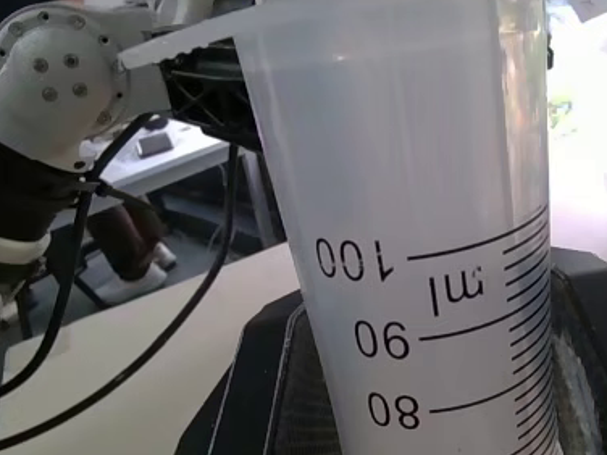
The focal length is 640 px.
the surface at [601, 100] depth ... 54.3 cm.
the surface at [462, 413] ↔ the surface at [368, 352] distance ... 1.4 cm.
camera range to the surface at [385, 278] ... 7.1 cm.
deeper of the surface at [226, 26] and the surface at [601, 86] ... The surface at [601, 86].
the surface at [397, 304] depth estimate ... 7.1 cm.
